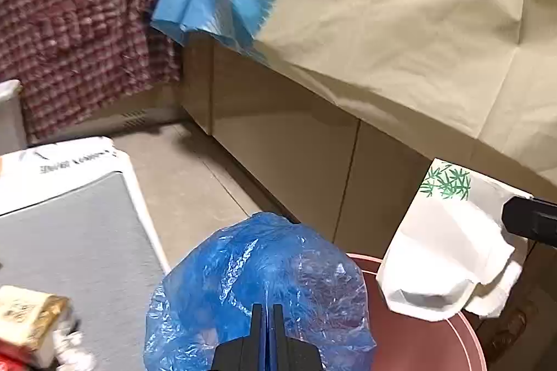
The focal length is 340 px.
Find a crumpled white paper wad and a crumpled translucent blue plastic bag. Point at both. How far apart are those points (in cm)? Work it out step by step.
Crumpled white paper wad: pixel (79, 366), depth ~ 16.4 cm
Crumpled translucent blue plastic bag: pixel (263, 289), depth ~ 13.8 cm
Difference across the image ~ 12.2 cm
Depth difference = 16.4 - 13.8 = 2.6 cm
Total distance = sqrt(difference across the image**2 + depth difference**2) = sqrt(12.2**2 + 2.6**2) = 12.5 cm
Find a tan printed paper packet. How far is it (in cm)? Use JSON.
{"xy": [18, 314], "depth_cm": 18.5}
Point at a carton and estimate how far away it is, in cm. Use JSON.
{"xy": [444, 256], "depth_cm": 16.7}
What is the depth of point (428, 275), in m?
0.169
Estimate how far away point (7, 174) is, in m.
0.360
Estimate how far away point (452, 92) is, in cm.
25.4
